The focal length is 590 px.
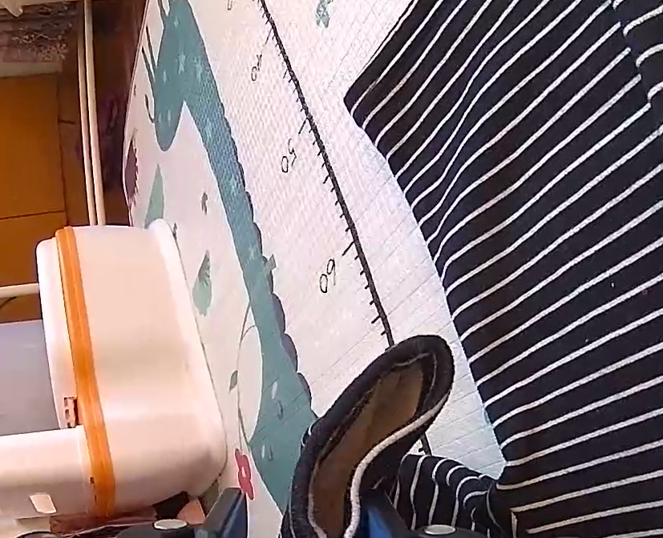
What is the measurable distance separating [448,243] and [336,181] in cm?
13.7

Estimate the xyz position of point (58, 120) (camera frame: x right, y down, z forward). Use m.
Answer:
(-0.781, -0.457, 1.577)

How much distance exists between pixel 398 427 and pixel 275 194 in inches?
13.61

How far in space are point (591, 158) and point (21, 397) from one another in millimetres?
961

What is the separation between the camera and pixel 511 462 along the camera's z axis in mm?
226

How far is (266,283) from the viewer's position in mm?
505

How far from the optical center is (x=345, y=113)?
1.195 ft

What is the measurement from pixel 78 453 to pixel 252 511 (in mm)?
212

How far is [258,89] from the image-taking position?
1.598 feet

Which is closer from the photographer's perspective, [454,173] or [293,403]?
[454,173]

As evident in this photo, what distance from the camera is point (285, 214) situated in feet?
1.506

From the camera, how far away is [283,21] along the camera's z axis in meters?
0.430

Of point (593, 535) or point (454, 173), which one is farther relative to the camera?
point (454, 173)

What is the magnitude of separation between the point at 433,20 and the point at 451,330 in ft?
0.487

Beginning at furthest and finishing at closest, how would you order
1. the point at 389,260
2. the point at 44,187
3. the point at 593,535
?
1. the point at 44,187
2. the point at 389,260
3. the point at 593,535

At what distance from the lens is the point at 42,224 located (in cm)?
141.1

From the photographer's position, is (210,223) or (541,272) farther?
(210,223)

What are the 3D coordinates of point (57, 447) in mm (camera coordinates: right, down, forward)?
(-313, 196, 607)

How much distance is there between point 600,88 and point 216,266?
49.3cm

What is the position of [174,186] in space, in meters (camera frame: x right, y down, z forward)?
(-0.207, -0.114, 0.776)

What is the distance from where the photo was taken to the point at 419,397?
0.152m

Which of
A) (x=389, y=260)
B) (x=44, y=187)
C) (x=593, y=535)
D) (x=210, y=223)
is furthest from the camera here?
(x=44, y=187)

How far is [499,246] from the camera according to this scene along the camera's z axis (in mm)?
241
